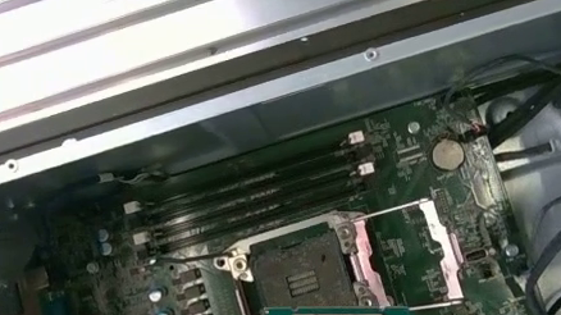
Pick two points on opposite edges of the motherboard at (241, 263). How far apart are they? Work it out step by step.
Actual size ≈ 30.3 cm
Edges: (44, 266), (525, 259)
Apparent size = sqrt((525 - 44)^2 + (266 - 259)^2) = 481 px
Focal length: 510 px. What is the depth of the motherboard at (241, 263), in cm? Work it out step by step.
Distance from the camera = focal length * actual size / apparent size = 510 * 30.3 / 481 = 32.1 cm
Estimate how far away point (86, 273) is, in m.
0.33
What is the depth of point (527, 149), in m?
0.34
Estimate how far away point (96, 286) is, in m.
0.33
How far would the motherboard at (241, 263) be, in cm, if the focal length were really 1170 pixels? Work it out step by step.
Distance from the camera = focal length * actual size / apparent size = 1170 * 30.3 / 481 = 73.7 cm
